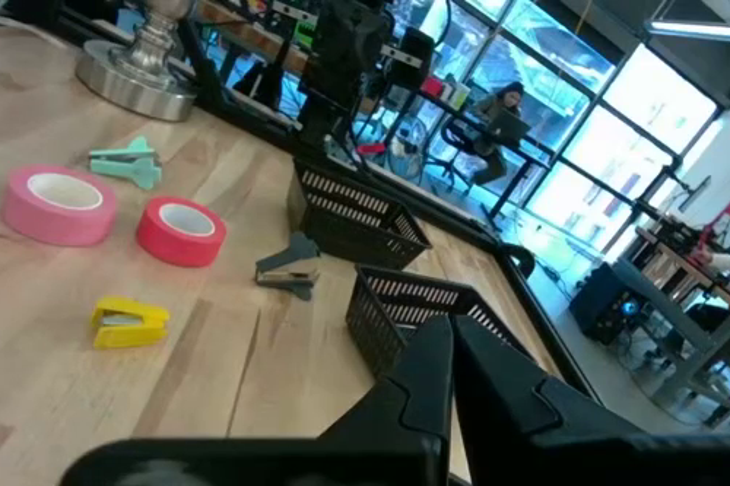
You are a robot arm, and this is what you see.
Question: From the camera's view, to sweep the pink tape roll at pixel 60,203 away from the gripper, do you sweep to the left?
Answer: yes

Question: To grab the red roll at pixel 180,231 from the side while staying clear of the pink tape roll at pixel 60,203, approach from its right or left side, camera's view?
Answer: right

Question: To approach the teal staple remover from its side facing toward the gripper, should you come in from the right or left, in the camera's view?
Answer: right

